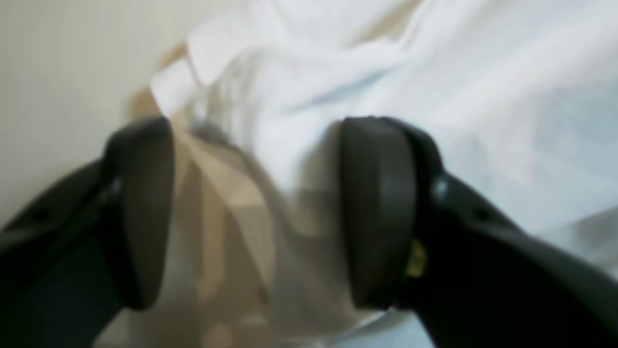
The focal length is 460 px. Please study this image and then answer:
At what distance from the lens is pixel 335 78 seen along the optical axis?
0.13 m

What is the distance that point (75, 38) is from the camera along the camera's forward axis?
6.72 inches

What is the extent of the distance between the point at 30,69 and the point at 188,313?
0.12 meters

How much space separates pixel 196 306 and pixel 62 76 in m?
0.11

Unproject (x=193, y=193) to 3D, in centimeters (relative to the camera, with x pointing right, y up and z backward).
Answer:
(-4.3, -0.7, -16.5)

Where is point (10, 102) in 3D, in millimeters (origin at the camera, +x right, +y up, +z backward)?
(-130, 31, -187)

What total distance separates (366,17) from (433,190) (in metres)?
0.07

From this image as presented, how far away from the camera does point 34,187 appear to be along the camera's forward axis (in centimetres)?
19.5

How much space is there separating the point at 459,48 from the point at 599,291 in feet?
0.28

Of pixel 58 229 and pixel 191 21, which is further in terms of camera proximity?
pixel 191 21

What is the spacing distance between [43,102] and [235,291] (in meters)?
0.11

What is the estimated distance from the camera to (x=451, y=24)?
0.13 metres

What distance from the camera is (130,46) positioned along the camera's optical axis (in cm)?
16.6

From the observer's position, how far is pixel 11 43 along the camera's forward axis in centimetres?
17.9

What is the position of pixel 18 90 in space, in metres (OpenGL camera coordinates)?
(-0.125, 0.036, -0.184)

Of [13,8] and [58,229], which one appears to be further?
[13,8]

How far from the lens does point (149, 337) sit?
19.8 cm

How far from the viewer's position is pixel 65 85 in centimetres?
17.7

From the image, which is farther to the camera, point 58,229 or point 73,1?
point 73,1

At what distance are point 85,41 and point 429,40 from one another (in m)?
0.13

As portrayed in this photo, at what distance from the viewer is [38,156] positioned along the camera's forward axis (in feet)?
0.62
